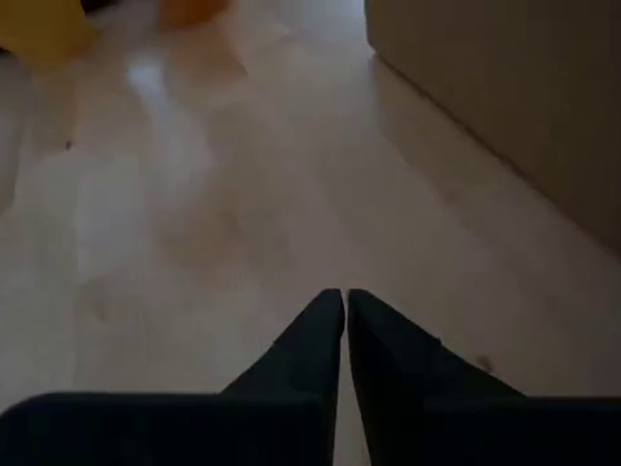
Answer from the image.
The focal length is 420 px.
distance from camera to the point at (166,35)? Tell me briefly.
It's roughly 39.6 cm from the lens.

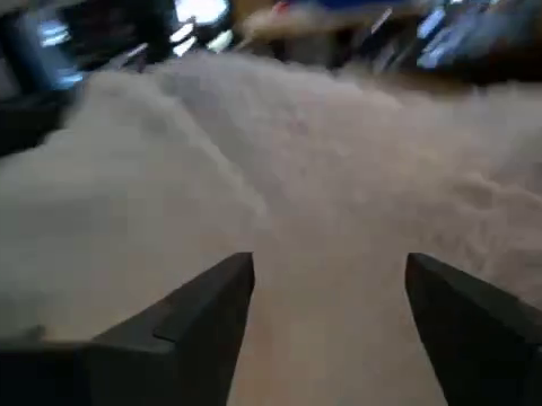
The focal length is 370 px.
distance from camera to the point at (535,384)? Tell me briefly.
It's roughly 5.3 cm from the lens.

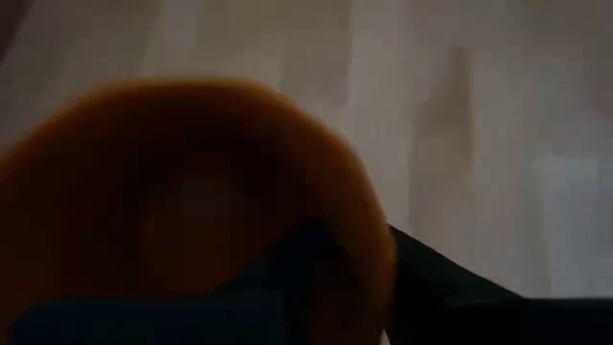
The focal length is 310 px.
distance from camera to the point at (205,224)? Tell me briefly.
It's roughly 13.3 cm from the lens.

